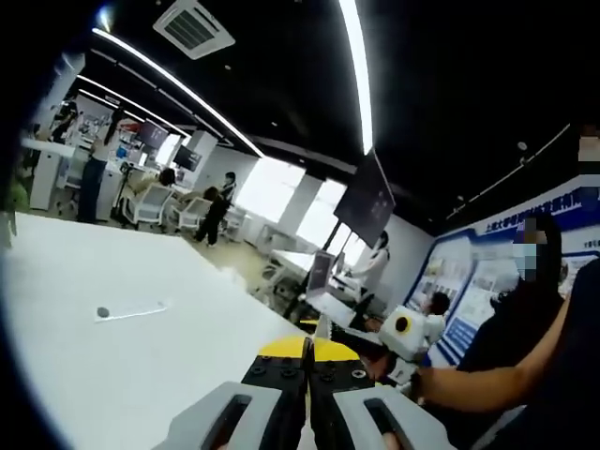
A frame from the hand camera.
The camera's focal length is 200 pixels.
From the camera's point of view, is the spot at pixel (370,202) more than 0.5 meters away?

yes

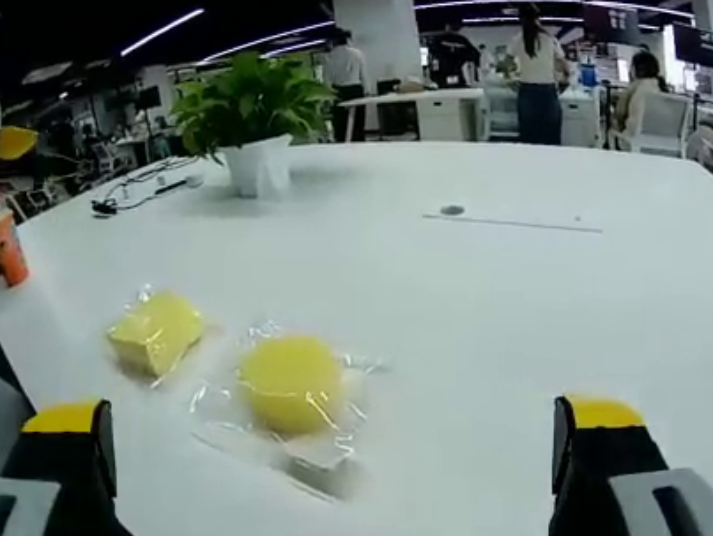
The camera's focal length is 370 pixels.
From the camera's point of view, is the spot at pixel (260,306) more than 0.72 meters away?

no

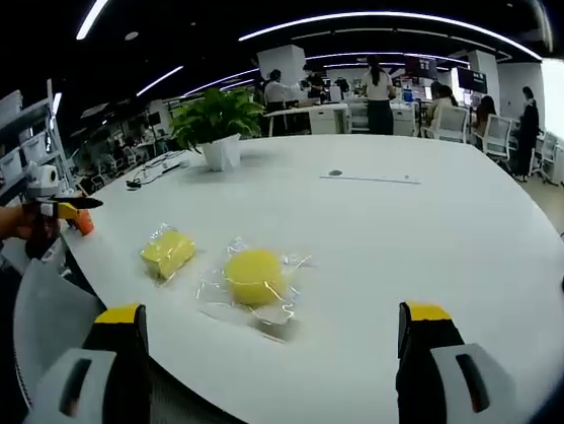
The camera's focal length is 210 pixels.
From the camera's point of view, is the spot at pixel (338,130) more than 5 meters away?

no

